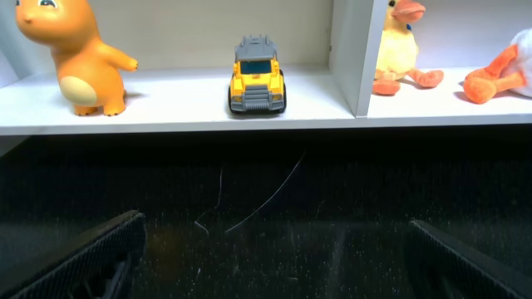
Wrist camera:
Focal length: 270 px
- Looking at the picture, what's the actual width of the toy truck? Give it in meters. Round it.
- 0.05 meters.
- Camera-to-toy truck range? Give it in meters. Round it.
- 0.27 meters.
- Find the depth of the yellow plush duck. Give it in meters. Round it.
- 0.33 meters.
